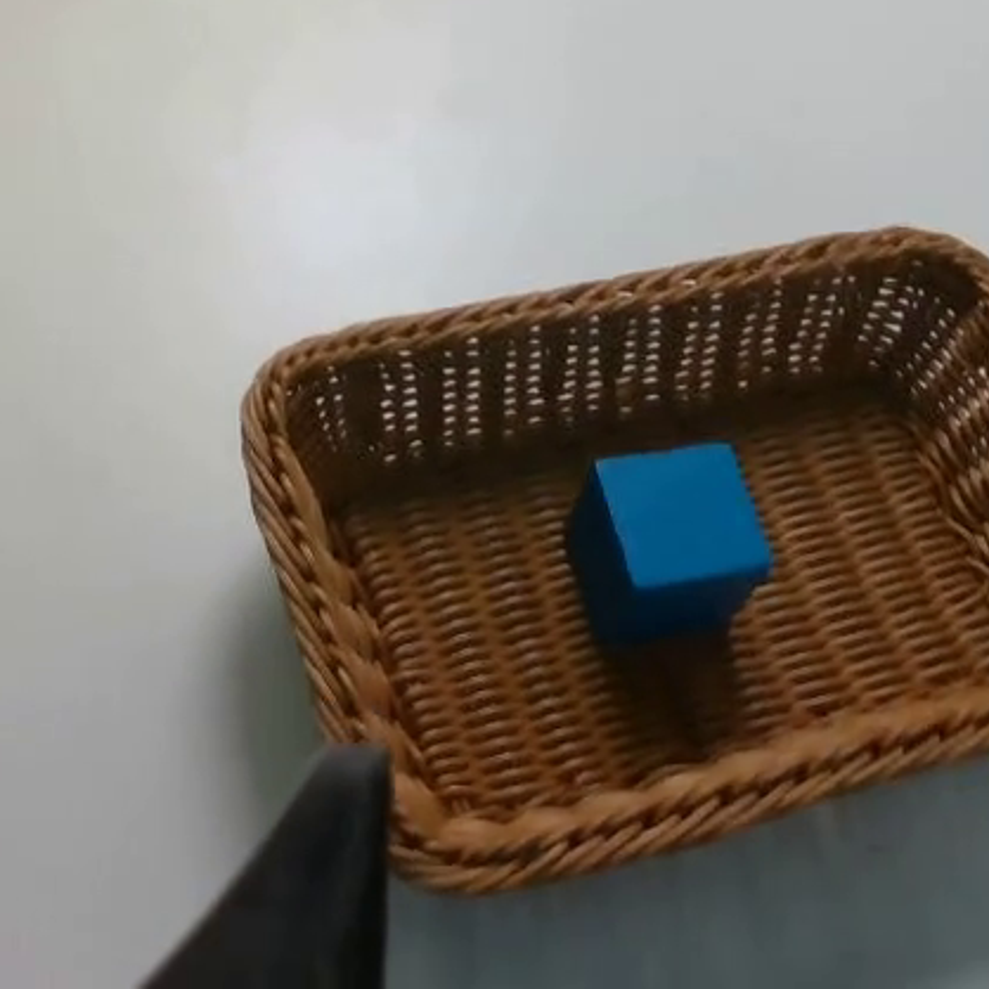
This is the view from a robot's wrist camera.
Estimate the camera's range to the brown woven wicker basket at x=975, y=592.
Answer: About 21.5 in from the camera.
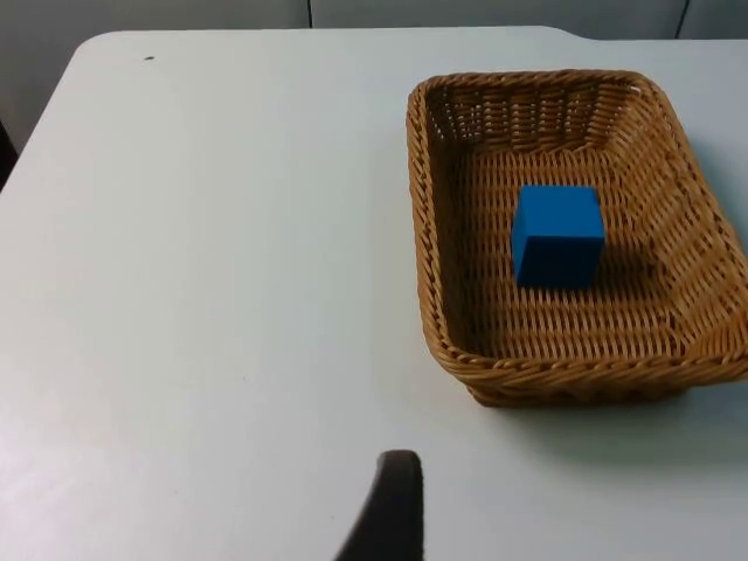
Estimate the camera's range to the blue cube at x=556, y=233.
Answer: About 18.3 in from the camera.
